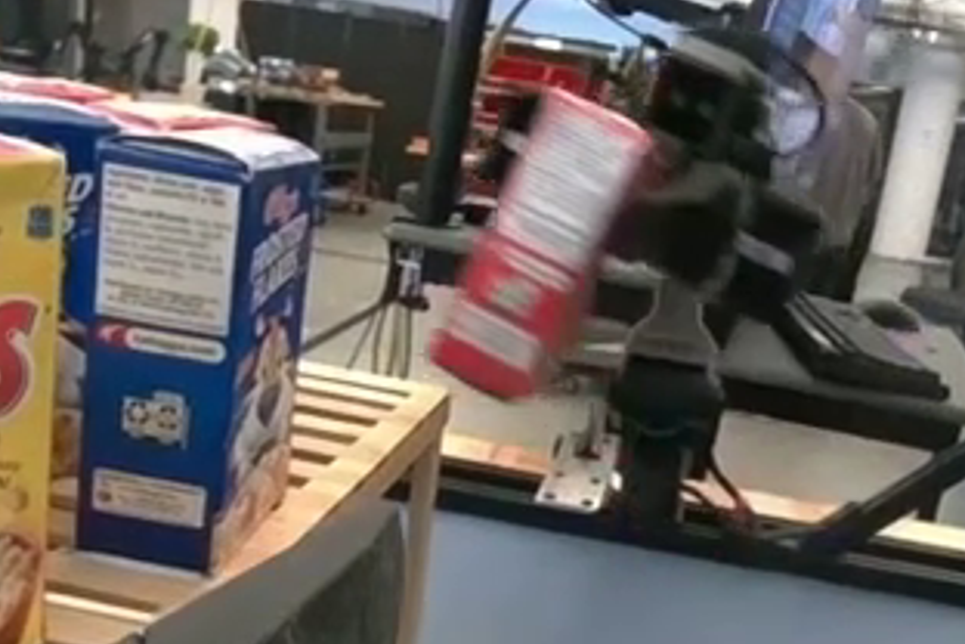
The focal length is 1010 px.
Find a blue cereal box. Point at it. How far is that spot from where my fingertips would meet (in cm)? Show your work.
Where the fingertips would meet: pixel (698, 550), depth ≈ 11.0 cm
Blue cereal box: pixel (202, 239), depth ≈ 26.6 cm
Ahead = object depth - fingertip depth = 26.6 - 11.0 = 15.6 cm
Right of the fingertips ≈ -11.7 cm
Down from the fingertips ≈ -5.5 cm
Total distance = sqrt(ahead^2 + right^2 + down^2) = sqrt(15.6^2 + (-11.7)^2 + (-5.5)^2) = 20.3 cm
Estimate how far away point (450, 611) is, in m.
0.629
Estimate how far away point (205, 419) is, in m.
0.278
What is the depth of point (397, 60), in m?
5.199
